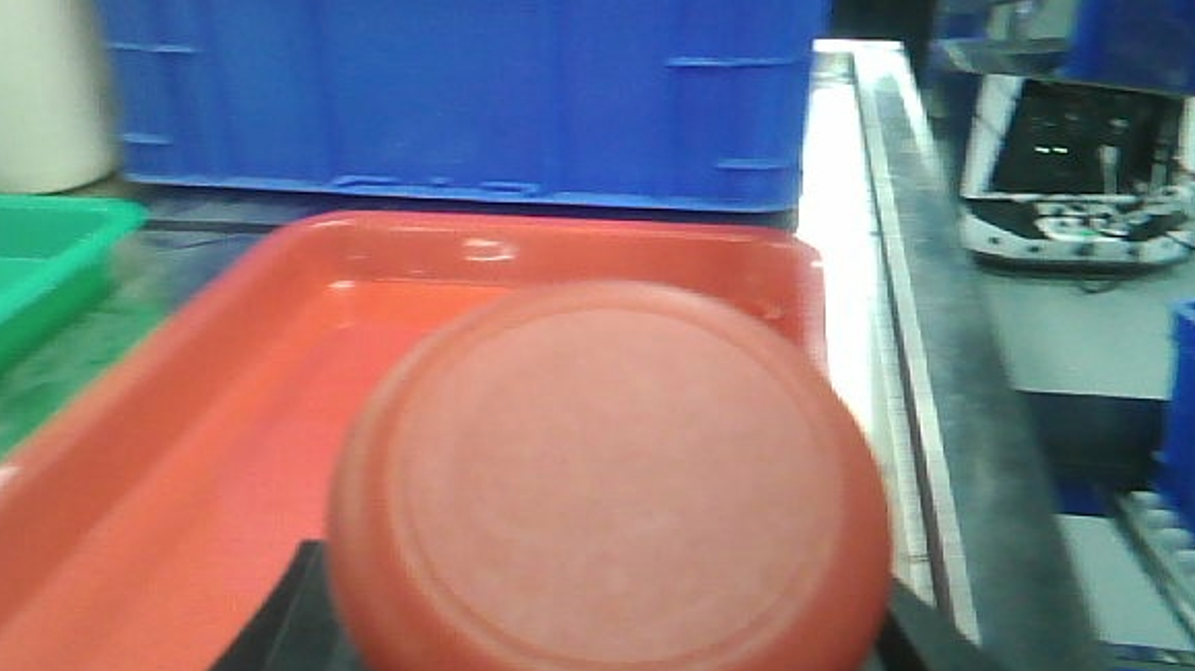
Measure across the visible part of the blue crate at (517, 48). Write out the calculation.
Real span ≈ 39.2 cm
Edge pixels: (110, 48), (808, 48)
Span in the image = 808 - 110 = 698 px
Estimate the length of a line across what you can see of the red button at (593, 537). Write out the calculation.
Real span ≈ 4.3 cm
Edge pixels: (331, 537), (886, 537)
Span in the image = 886 - 331 = 555 px
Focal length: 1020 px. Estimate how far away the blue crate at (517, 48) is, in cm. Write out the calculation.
Depth = focal length * real span / span in the image = 1020 * 39.2 / 698 = 57.3 cm
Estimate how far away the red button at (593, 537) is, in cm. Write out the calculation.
Depth = focal length * real span / span in the image = 1020 * 4.3 / 555 = 7.9 cm
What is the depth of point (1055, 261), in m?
2.179
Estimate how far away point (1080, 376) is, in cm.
185.8
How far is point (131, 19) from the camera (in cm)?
58.1
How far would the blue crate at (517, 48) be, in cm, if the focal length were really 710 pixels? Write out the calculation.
Depth = focal length * real span / span in the image = 710 * 39.2 / 698 = 39.9 cm
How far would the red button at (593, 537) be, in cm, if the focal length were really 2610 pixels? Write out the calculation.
Depth = focal length * real span / span in the image = 2610 * 4.3 / 555 = 20.2 cm
